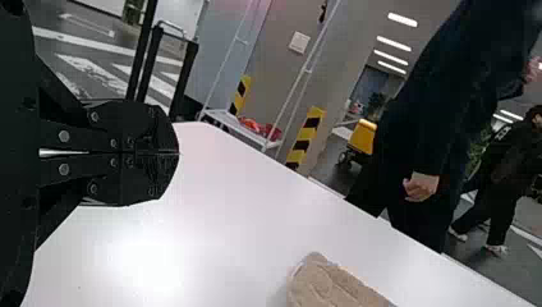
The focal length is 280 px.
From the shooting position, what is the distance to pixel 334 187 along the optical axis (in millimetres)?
3214

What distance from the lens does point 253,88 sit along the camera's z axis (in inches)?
85.71

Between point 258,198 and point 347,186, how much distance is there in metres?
3.172

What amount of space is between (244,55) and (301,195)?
1.885 meters

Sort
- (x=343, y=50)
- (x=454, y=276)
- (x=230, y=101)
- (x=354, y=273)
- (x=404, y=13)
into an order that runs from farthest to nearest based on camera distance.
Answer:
(x=404, y=13), (x=230, y=101), (x=343, y=50), (x=454, y=276), (x=354, y=273)

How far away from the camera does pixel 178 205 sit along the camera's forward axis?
1.135ft

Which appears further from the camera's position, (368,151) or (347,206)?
(368,151)

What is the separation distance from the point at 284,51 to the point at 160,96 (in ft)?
7.101

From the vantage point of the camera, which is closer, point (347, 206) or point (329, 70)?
point (347, 206)

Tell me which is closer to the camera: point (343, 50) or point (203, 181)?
point (203, 181)

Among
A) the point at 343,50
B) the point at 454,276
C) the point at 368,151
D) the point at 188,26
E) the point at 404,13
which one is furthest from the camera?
the point at 188,26

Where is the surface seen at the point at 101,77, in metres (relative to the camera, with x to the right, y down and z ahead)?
(-2.067, -0.914, 3.347)

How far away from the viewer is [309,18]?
1.922m

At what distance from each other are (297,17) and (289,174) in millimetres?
1730

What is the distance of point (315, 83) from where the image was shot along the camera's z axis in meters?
1.965

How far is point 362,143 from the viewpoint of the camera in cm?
384.7

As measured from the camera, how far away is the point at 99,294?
21.1cm

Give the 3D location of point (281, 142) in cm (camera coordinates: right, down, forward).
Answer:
(7.8, -7.1, 202.6)

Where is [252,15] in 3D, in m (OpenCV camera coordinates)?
(-0.140, -1.021, 2.064)

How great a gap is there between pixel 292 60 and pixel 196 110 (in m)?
0.976

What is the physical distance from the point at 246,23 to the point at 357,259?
2.070m

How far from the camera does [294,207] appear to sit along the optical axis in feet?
1.479

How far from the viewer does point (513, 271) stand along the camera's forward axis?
2991 mm
